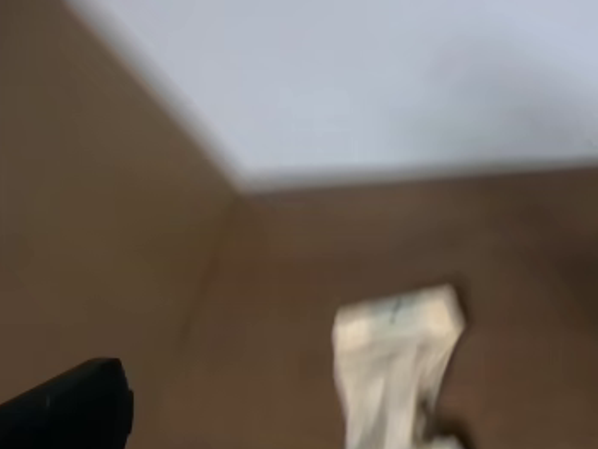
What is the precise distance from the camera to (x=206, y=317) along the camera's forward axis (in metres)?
0.75

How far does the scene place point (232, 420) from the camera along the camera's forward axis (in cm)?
64.9

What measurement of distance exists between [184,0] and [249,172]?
28.4 cm

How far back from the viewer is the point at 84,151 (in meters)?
0.68

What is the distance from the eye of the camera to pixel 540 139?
59.1 centimetres

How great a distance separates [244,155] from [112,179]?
0.564 ft

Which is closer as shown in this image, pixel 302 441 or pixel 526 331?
pixel 526 331

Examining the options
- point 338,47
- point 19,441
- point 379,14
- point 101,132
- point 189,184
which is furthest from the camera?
point 189,184

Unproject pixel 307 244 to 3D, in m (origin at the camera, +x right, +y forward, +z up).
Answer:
(0.014, 0.742, -0.025)

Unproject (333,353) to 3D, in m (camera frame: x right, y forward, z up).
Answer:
(0.040, 0.633, -0.144)

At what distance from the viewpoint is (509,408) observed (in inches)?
20.07

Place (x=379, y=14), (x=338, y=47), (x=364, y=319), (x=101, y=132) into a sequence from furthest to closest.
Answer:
1. (x=101, y=132)
2. (x=364, y=319)
3. (x=338, y=47)
4. (x=379, y=14)

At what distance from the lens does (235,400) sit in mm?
663

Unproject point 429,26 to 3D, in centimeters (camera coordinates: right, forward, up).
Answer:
(12.2, 50.4, 18.7)

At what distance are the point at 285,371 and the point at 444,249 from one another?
9.02 inches

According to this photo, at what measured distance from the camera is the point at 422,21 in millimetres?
501

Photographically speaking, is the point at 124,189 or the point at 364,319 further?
the point at 124,189

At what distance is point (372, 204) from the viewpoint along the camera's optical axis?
0.73 meters

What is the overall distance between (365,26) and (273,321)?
0.36m

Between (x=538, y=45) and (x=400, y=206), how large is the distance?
0.917 feet

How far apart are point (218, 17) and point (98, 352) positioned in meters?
0.40

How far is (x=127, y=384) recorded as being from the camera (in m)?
0.09
